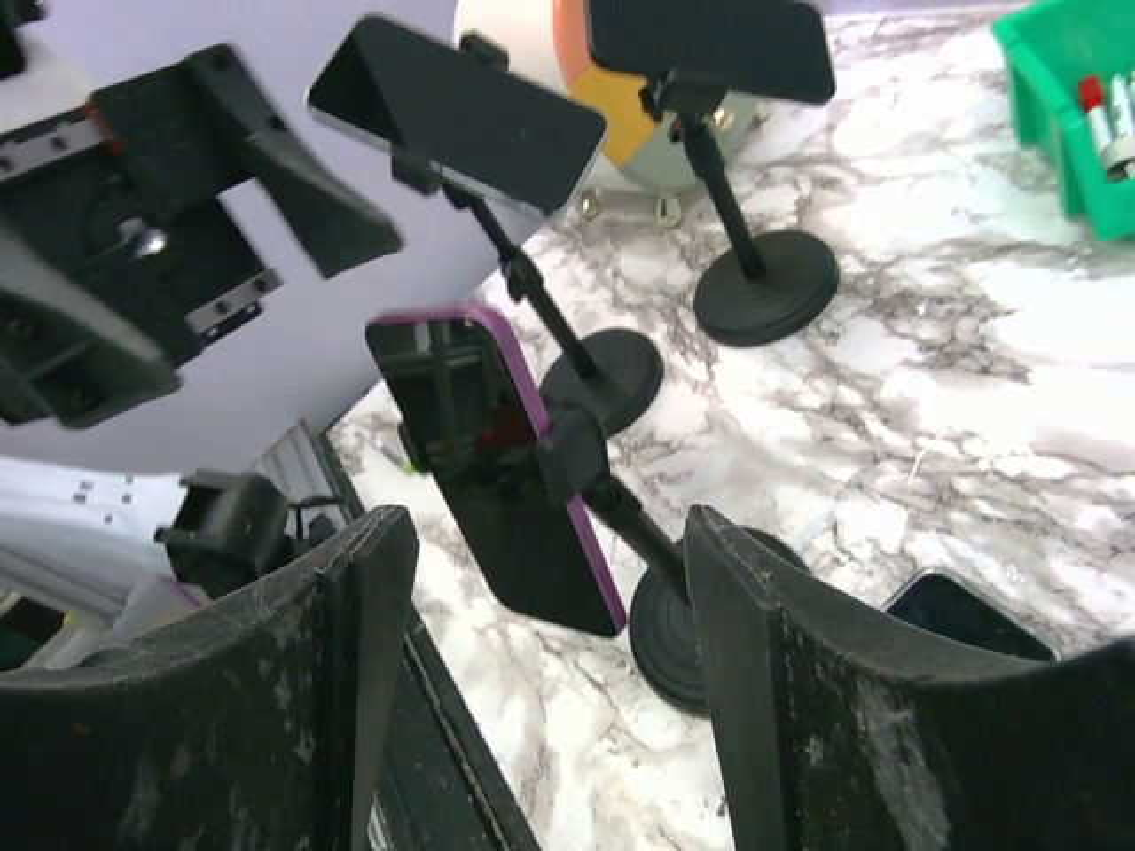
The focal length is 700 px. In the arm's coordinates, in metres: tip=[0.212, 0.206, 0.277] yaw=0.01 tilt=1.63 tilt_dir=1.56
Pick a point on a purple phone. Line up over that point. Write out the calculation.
Purple phone: pixel (451, 362)
Going straight down, the gripper lands at: (841, 819)
Error right in the image ≈ -0.046 m
Error up in the image ≈ 0.088 m
Image right, in the arm's axes = (cos(yaw), sin(yaw)) = (cos(0.01), sin(0.01)) = (1.000, 0.010)
Image up, in the arm's axes = (-sin(yaw), cos(yaw)) = (-0.010, 1.000)
Move = error right * image right + error up * image up = -0.046 * (1.000, 0.010) + 0.088 * (-0.010, 1.000) = (-0.047, 0.088) m
Goal = tip + move = (0.212, 0.206) + (-0.047, 0.088) = (0.165, 0.294) m
Length of the move = sqrt((-0.047)^2 + 0.088^2) = 0.100 m
Lined up before moving (within 0.02 m)? 0.100 >= 0.02, so no
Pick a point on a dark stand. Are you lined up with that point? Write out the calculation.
Dark stand: pixel (774, 282)
Going straight down, the gripper lands at: (841, 819)
Error right in the image ≈ 0.048 m, after correcting for the viewing angle (in raw pixels, the point is left of the landing spot)
Error up in the image ≈ 0.346 m
Image right, in the arm's axes = (cos(yaw), sin(yaw)) = (cos(0.01), sin(0.01)) = (1.000, 0.010)
Image up, in the arm's axes = (-sin(yaw), cos(yaw)) = (-0.010, 1.000)
Move = error right * image right + error up * image up = 0.048 * (1.000, 0.010) + 0.346 * (-0.010, 1.000) = (0.045, 0.346) m
Goal = tip + move = (0.212, 0.206) + (0.045, 0.346) = (0.257, 0.552) m
Length of the move = sqrt(0.045^2 + 0.346^2) = 0.349 m
Lined up (within 0.02 m)? 0.349 >= 0.02, so no
